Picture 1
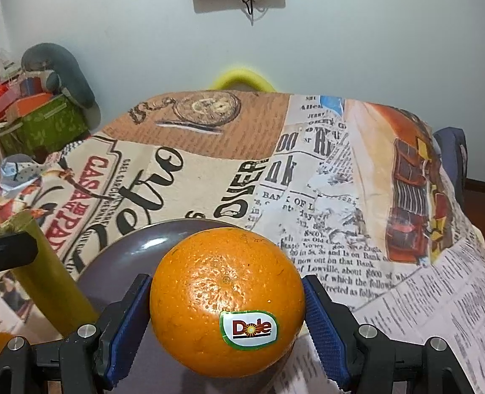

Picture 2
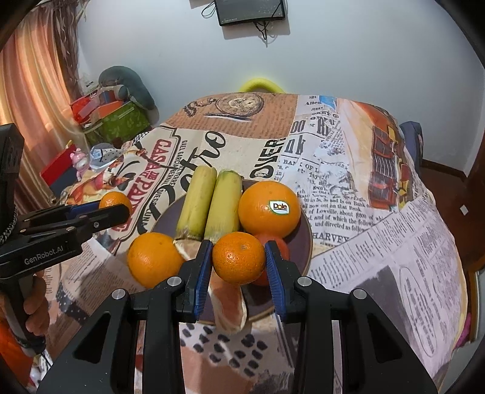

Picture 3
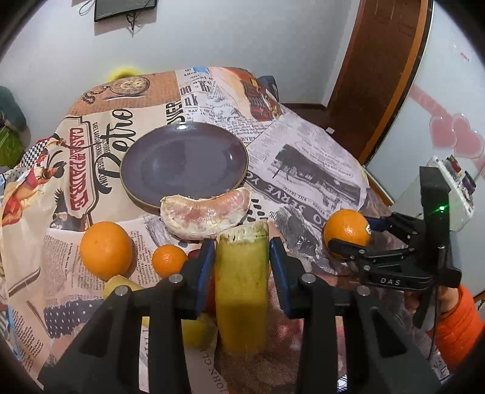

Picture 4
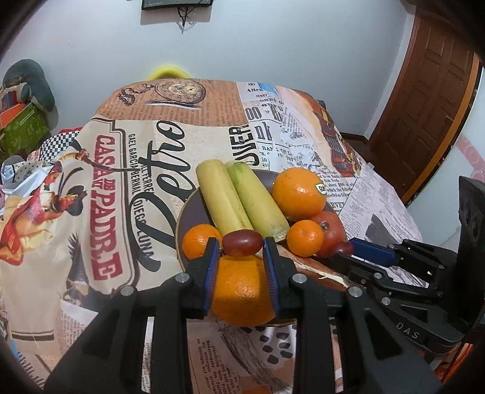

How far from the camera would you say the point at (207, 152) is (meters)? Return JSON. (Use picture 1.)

{"value_m": 0.403}

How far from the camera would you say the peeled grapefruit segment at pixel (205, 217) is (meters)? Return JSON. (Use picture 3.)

{"value_m": 0.198}

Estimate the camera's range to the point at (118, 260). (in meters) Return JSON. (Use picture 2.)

{"value_m": 0.218}

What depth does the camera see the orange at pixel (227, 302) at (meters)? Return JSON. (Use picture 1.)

{"value_m": 0.081}

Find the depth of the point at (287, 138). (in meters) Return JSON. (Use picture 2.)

{"value_m": 0.340}

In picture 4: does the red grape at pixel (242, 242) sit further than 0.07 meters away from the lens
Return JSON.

{"value": true}

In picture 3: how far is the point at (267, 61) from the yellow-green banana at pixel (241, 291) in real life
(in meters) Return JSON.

{"value_m": 1.702}

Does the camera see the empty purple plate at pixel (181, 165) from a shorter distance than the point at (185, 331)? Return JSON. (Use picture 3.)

{"value": false}

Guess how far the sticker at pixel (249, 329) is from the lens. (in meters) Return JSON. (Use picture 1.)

{"value_m": 0.078}

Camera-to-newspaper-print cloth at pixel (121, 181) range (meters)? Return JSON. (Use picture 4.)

{"value_m": 0.227}

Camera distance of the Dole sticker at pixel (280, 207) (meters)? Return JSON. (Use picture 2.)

{"value_m": 0.175}

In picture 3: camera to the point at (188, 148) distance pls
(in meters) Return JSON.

{"value_m": 0.293}

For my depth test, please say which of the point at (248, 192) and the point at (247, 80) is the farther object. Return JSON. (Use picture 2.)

{"value": "point at (247, 80)"}

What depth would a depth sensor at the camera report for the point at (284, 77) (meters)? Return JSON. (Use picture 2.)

{"value_m": 0.978}

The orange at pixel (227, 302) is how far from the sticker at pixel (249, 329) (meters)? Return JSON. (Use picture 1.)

{"value_m": 0.012}

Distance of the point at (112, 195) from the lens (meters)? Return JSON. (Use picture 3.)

{"value_m": 0.215}

